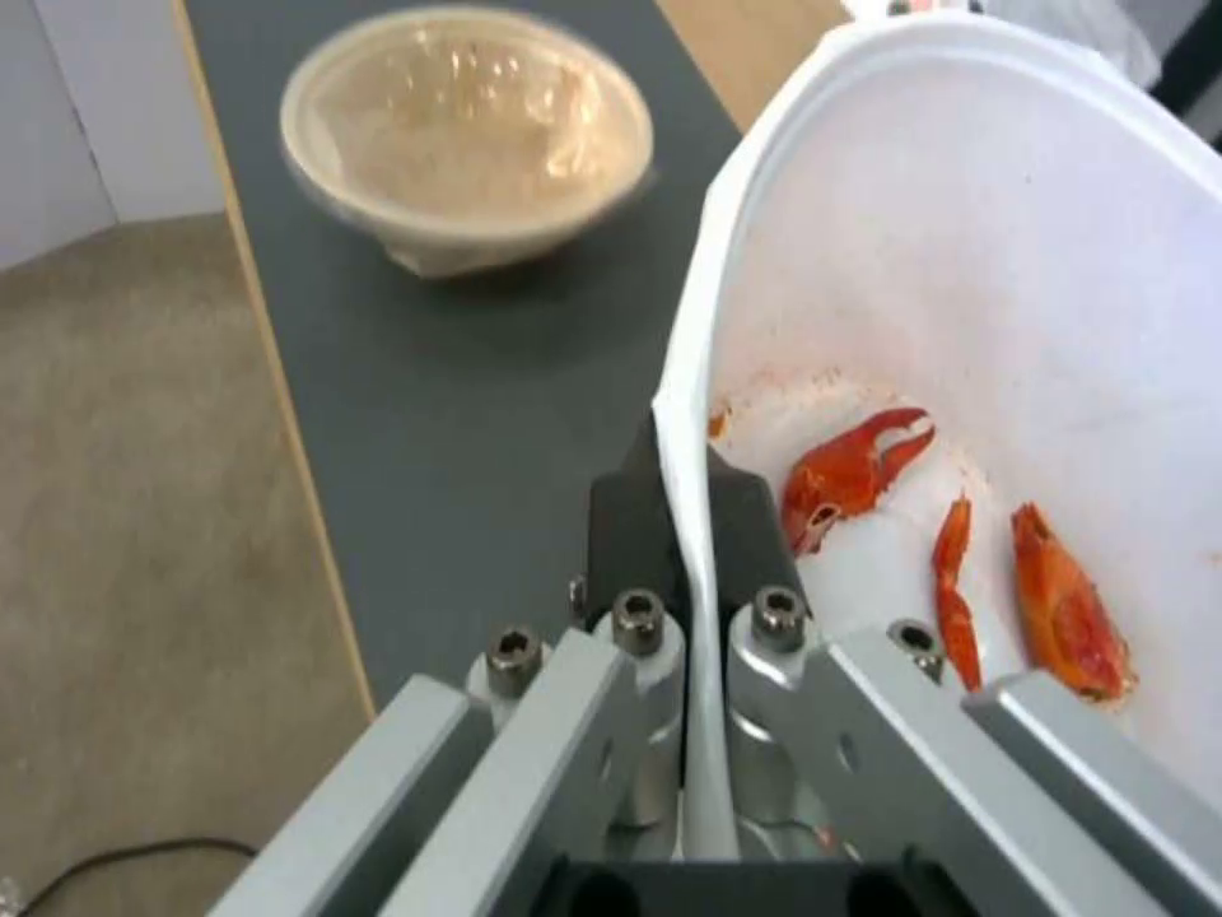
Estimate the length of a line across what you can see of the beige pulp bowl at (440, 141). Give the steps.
Physical size ≈ 21.4 cm
Edge pixels: (292, 169), (644, 103)
Size in the image = √((644 - 292)² + (169 - 103)²) = 358 px
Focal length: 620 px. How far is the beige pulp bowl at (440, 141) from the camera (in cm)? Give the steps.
Depth = focal length × physical size / size in the image = 620 × 21.4 / 358 = 37.1 cm
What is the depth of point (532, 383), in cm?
38.0
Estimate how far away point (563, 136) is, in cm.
42.1
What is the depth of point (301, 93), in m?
0.33
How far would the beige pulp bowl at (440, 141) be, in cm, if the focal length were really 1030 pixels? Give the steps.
Depth = focal length × physical size / size in the image = 1030 × 21.4 / 358 = 61.6 cm
